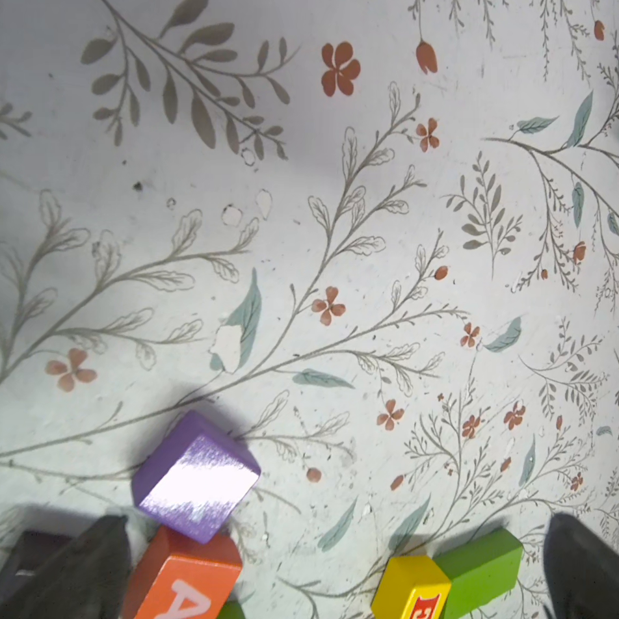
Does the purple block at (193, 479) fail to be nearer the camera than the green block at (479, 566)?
no

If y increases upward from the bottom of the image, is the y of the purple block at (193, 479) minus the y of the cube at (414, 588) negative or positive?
positive

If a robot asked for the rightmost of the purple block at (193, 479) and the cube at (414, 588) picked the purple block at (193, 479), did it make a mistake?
yes

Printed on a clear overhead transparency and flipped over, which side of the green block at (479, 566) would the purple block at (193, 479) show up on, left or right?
right

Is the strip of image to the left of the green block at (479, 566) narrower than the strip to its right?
no

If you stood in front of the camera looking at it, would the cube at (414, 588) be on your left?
yes

